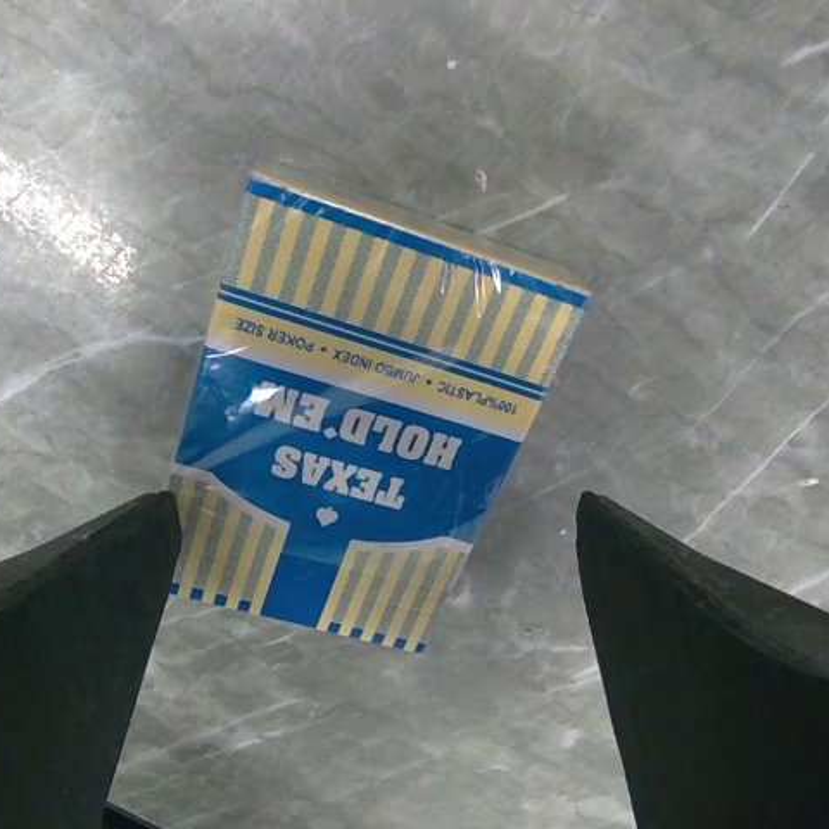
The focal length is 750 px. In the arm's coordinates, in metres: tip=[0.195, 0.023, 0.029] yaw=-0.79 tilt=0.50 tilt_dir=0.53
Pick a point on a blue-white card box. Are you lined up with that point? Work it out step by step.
Blue-white card box: at (380, 460)
Spot straight below the gripper: (369, 495)
Offset right in the picture ≈ 0.002 m
Offset up in the picture ≈ 0.009 m
Picture right, in the arm's axes = (cos(yaw), sin(yaw)) = (cos(-0.79), sin(-0.79)) = (0.704, -0.710)
Picture up, in the arm's axes = (-sin(yaw), cos(yaw)) = (0.710, 0.704)
Move = offset right × picture right + offset up × picture up = 0.002 × (0.704, -0.710) + 0.009 × (0.710, 0.704) = (0.008, 0.005) m
Target = tip + move = (0.195, 0.023) + (0.008, 0.005) = (0.203, 0.028) m
Length of the move = √(0.008² + 0.005²) = 0.009 m
Lined up (within 0.02 m)? 0.009 < 0.02, so yes
